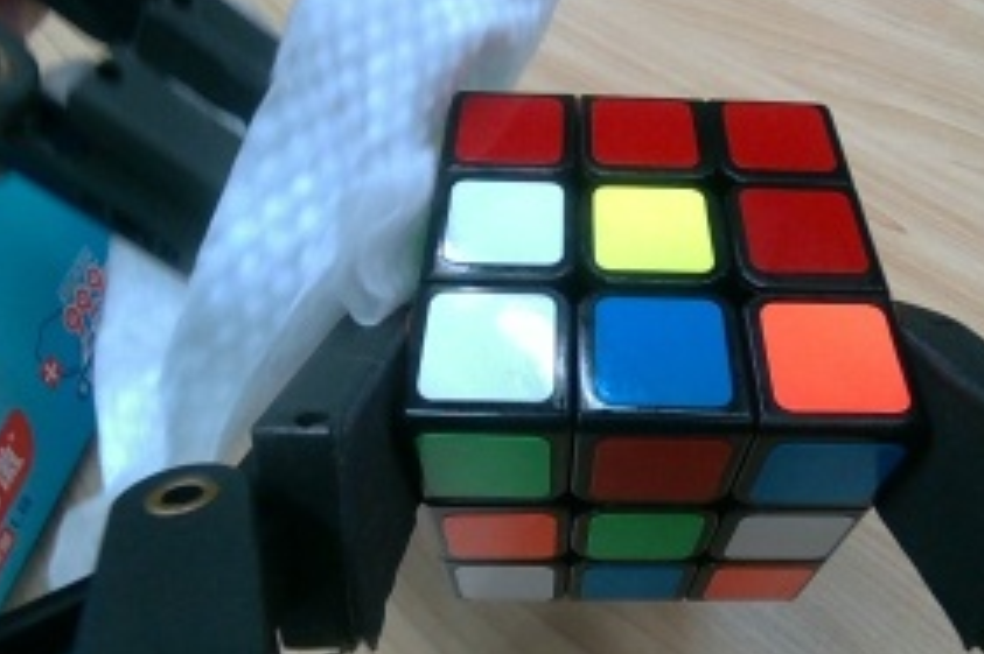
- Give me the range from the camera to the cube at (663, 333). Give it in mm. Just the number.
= 76
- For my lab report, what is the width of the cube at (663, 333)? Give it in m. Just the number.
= 0.049
